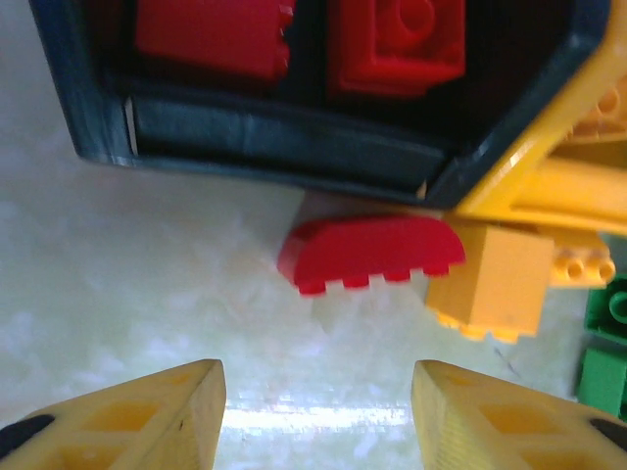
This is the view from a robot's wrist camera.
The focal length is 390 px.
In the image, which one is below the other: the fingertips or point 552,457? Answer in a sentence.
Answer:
Point 552,457 appears below the fingertips in the image.
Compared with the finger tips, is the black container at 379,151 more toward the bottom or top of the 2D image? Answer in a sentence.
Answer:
The black container at 379,151 is closer to the top edge than the finger tips.
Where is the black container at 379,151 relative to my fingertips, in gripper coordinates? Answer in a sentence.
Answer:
Move 18mm right, 38mm up and 44mm forward.
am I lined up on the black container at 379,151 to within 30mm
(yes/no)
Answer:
no
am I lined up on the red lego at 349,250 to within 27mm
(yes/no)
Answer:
yes
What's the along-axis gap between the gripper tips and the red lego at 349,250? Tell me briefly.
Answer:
About 39mm along the axis.
